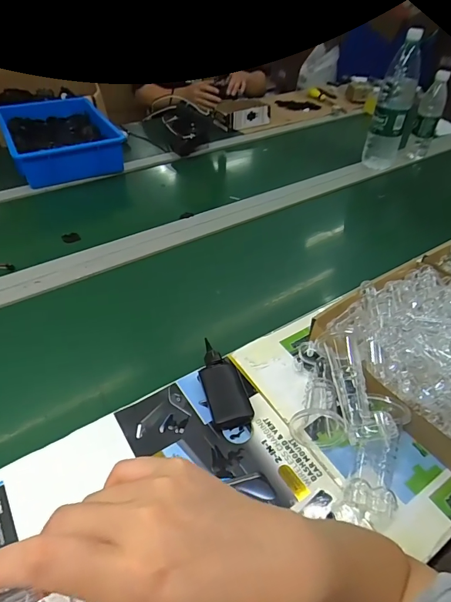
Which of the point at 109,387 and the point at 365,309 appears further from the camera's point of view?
the point at 109,387

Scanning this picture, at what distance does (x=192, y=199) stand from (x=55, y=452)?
3.729ft

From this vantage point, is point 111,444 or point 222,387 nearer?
point 111,444

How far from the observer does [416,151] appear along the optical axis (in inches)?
48.39

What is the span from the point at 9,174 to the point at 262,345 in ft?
3.457

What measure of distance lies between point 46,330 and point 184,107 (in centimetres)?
77.1

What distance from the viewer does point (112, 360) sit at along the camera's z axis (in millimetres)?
939

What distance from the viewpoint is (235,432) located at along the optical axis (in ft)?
1.640

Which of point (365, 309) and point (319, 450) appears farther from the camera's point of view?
point (365, 309)

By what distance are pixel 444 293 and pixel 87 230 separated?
3.281 ft

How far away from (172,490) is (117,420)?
0.337 metres

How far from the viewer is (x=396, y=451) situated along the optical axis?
0.451m

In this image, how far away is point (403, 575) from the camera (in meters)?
0.312

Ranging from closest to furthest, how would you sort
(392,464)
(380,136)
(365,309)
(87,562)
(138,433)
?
(87,562)
(392,464)
(138,433)
(365,309)
(380,136)

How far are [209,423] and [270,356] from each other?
0.148 metres

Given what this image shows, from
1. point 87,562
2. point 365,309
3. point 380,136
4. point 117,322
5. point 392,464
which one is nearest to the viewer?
point 87,562

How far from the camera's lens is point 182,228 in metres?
0.880

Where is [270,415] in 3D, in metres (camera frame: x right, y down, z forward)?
(0.061, 0.156, 0.520)

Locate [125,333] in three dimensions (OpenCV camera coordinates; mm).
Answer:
(-245, 79, 945)

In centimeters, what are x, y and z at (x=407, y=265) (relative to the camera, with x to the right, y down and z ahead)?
(33.7, -6.6, 71.1)

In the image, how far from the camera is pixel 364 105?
5.193 ft

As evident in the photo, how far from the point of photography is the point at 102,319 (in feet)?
3.021

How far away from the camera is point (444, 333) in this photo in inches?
20.95
